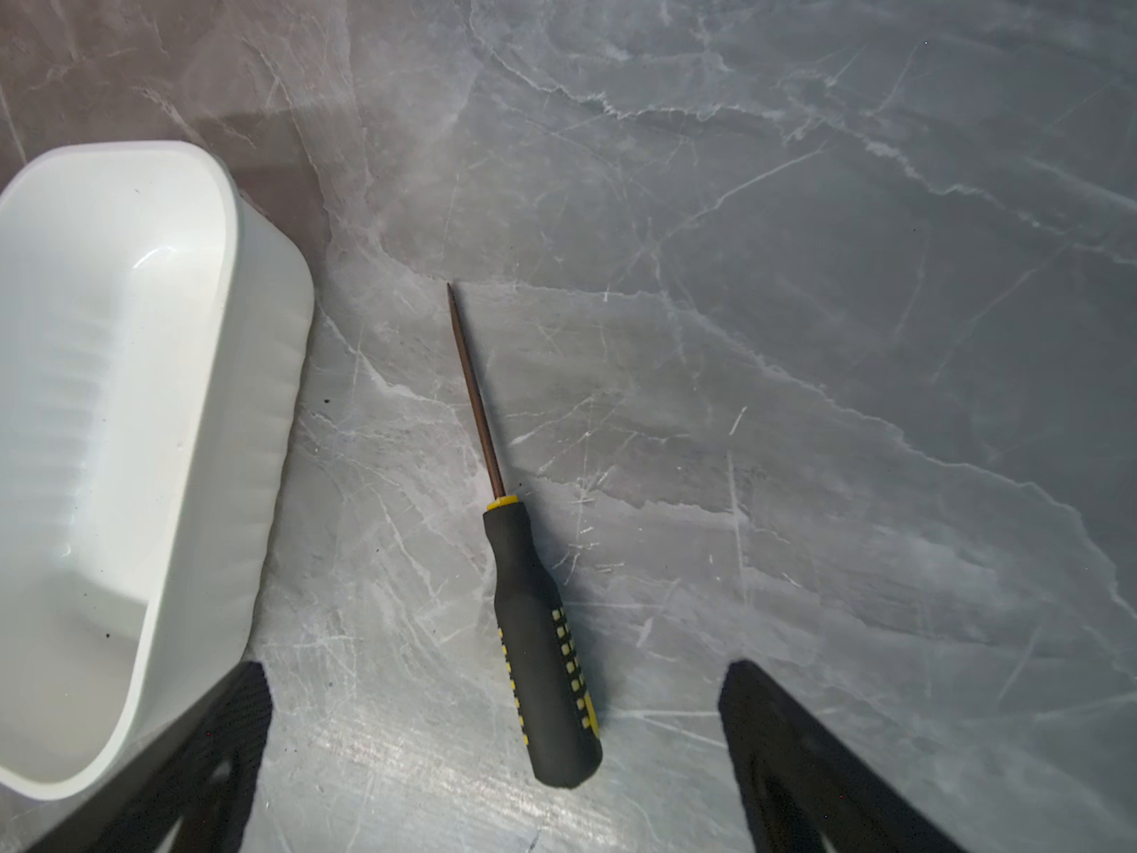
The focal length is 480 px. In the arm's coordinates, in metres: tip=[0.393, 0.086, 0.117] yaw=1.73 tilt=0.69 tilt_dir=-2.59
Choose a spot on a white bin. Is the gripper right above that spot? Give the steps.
White bin: pixel (89, 519)
Going straight down, the gripper lands at: (577, 591)
Offset right in the picture ≈ -0.272 m
Offset up in the picture ≈ 0.026 m
Picture right, in the arm's axes = (cos(yaw), sin(yaw)) = (cos(1.73), sin(1.73)) = (-0.159, 0.987)
Picture up, in the arm's axes = (-sin(yaw), cos(yaw)) = (-0.987, -0.159)
Move = offset right × picture right + offset up × picture up = -0.272 × (-0.159, 0.987) + 0.026 × (-0.987, -0.159) = (0.018, -0.273) m
Goal = tip + move = (0.393, 0.086) + (0.018, -0.273) = (0.411, -0.187) m
Distance to move = √(0.018² + (-0.273)²) = 0.274 m
Lined up (within 0.02 m)? 0.274 ≥ 0.02, so no
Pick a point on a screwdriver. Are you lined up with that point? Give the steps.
Screwdriver: pixel (558, 723)
Going straight down, the gripper lands at: (577, 591)
Offset right in the picture ≈ -0.003 m
Offset up in the picture ≈ -0.036 m
Picture right, in the arm's axes = (cos(yaw), sin(yaw)) = (cos(1.73), sin(1.73)) = (-0.159, 0.987)
Picture up, in the arm's axes = (-sin(yaw), cos(yaw)) = (-0.987, -0.159)
Move = offset right × picture right + offset up × picture up = -0.003 × (-0.159, 0.987) + (-0.036) × (-0.987, -0.159) = (0.036, 0.003) m
Goal = tip + move = (0.393, 0.086) + (0.036, 0.003) = (0.429, 0.089) m
Distance to move = √(0.036² + 0.003²) = 0.036 m
Lined up (within 0.02 m)? 0.036 ≥ 0.02, so no
